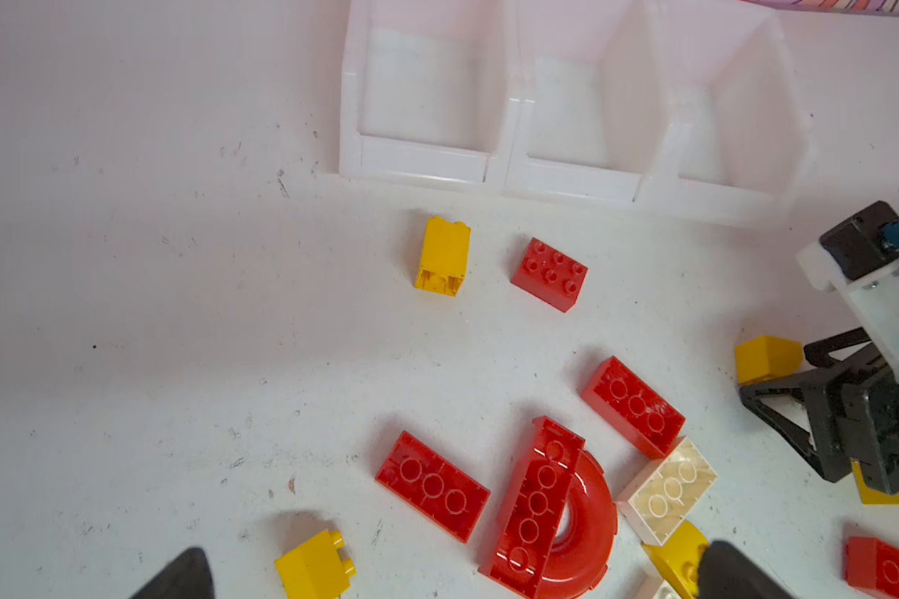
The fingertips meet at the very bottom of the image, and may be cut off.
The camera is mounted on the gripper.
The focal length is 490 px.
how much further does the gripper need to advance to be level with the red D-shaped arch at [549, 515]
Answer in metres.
about 0.152 metres
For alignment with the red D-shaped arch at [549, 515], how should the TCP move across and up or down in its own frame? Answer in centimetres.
right by 6.3 centimetres, down by 15.9 centimetres
